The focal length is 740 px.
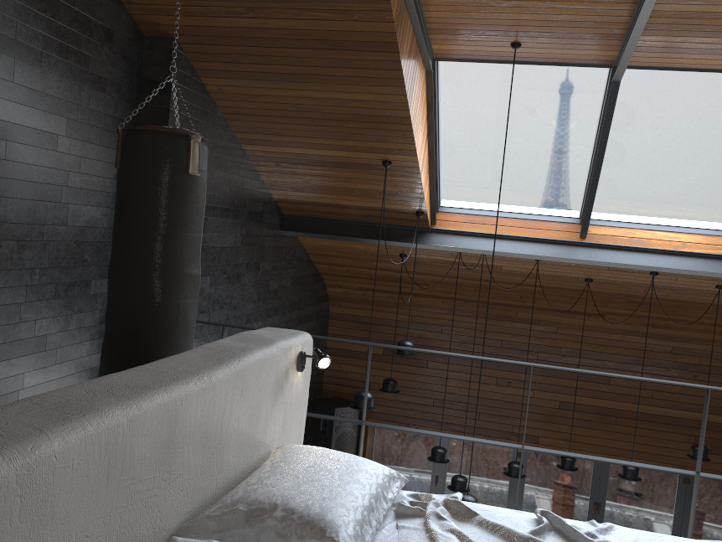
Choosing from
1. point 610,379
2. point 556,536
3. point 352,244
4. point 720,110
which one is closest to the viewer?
point 556,536

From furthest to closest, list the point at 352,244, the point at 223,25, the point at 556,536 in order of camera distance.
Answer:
the point at 352,244, the point at 223,25, the point at 556,536

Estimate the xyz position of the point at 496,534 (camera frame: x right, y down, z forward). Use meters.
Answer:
(0.43, 0.84, 2.38)

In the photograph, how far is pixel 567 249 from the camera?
254 inches

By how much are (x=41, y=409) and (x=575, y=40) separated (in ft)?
14.0

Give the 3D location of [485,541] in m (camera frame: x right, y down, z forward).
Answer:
(0.39, 0.84, 2.32)

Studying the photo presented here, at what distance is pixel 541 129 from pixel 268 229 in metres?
2.46

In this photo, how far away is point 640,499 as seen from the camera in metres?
8.94

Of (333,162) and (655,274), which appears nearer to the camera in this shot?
(333,162)

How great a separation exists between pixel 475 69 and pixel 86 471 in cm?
471

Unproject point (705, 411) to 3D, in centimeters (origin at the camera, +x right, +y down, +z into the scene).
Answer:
(185, 76, 404)

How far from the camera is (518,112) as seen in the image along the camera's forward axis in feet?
19.1

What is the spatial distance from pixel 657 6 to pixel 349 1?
177cm

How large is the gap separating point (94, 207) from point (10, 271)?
0.79m

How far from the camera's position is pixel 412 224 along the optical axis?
6.69 meters

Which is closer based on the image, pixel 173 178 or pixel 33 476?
pixel 33 476

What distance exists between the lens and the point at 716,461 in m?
8.31

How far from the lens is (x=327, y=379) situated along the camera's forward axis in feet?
30.1

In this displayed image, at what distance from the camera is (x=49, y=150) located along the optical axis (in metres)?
3.71

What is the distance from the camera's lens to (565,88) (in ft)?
18.2

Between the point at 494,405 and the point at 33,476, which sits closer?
the point at 33,476

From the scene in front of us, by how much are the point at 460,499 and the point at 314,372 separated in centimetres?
624

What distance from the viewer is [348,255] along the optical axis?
25.4 ft
